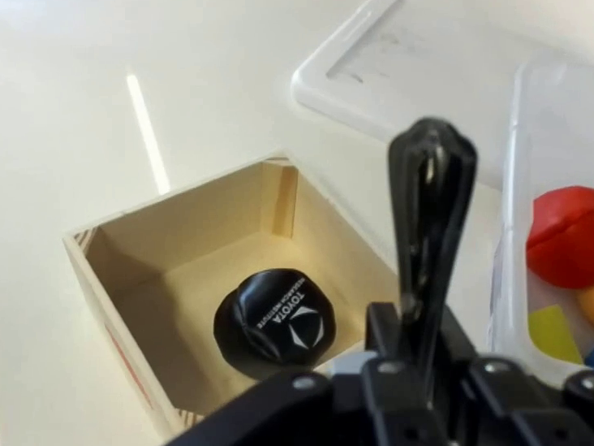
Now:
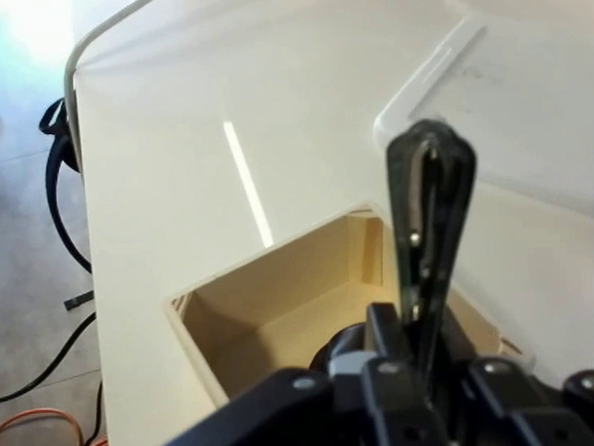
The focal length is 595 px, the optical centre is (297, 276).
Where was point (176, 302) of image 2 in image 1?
[79, 237]
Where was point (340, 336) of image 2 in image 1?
[248, 283]
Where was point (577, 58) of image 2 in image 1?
[485, 38]
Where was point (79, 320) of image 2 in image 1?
out of view
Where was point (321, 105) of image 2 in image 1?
[238, 55]
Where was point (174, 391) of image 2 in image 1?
[71, 333]
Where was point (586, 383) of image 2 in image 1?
on the gripper
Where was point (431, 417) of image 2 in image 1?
on the gripper
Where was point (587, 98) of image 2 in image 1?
[492, 77]
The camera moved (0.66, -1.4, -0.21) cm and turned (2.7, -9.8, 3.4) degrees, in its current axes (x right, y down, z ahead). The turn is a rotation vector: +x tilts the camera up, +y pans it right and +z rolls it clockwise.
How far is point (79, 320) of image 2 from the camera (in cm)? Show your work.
Match in image 1: out of view, so can't triangulate
Depth: about 149.9 cm
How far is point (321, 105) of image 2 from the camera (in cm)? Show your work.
Match in image 1: (238, 55)
Lens distortion: small
Without the rotation = (238, 55) rotated by (-2.7, 9.8, -3.4) degrees = (328, 88)
Shift in y = 88 - 105 = -17 px
Pixels from centre = 88 - 276 = -188 px
Depth = (focal length * move down - pixels from centre * move ahead) / shift = (595 * (-1.4) - (-188) * (-0.21)) / (-17) = (-833 - 39.48) / (-17) = -872.48 / (-17) = 51.3 cm
